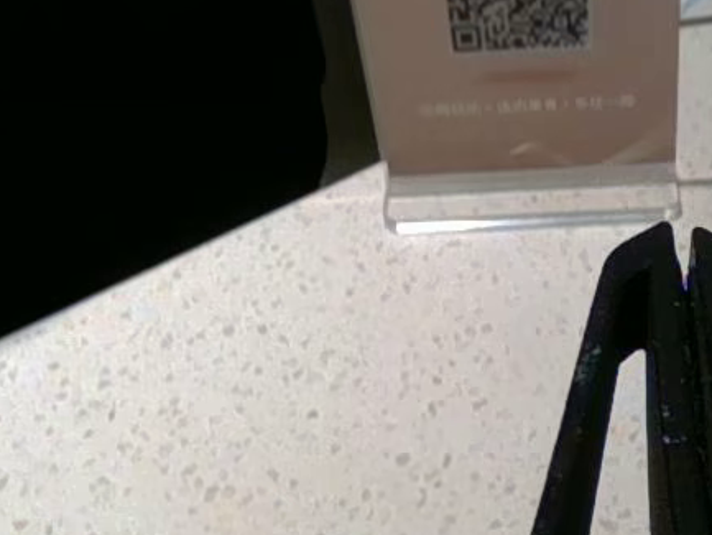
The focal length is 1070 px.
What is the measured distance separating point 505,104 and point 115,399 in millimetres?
149

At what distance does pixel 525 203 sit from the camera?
1.170ft

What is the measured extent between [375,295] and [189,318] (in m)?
0.057

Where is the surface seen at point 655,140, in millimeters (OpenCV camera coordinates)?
(100, -43, 347)

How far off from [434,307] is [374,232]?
1.72 inches

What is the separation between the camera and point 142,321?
0.347 m

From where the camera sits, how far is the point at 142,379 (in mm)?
327

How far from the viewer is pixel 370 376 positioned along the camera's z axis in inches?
12.22

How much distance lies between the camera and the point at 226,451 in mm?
299

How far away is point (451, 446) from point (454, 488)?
0.046 ft

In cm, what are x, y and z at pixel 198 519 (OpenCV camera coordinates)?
(-3.9, 6.4, 28.4)

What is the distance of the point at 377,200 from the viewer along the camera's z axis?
37.5 cm

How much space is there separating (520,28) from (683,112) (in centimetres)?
8.9

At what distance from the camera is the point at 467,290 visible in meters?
0.330

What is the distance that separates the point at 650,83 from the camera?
0.335 meters

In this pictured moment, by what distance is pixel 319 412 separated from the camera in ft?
0.994

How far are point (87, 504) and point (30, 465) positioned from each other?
0.96 inches

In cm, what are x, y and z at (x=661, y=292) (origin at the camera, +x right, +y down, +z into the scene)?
(3.4, 0.3, 11.4)
